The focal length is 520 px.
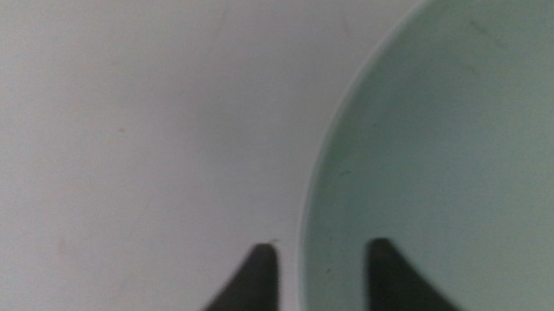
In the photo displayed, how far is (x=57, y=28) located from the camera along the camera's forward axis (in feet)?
0.49

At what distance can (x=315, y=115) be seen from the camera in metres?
0.16

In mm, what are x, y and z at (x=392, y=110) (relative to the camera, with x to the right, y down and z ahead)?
(35, -14, 157)

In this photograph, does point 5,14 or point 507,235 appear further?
point 507,235

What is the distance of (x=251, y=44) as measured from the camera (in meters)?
0.15

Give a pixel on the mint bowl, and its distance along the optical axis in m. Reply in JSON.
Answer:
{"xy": [493, 158], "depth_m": 0.165}

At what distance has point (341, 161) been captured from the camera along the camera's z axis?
0.15 m

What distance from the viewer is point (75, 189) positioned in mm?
152

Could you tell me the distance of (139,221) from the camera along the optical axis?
155 mm

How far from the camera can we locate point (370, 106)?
0.16 meters

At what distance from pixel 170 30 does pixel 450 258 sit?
0.11 metres

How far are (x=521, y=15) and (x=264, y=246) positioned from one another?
115 millimetres

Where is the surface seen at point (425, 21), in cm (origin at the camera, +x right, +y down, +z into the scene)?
(4.6, -4.2, 16.0)

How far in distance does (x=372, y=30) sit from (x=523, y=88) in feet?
0.18

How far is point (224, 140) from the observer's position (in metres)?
0.16
